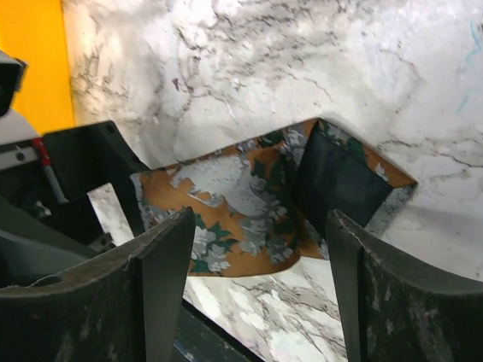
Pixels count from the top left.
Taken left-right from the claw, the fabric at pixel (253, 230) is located 0.3 centimetres to the left.
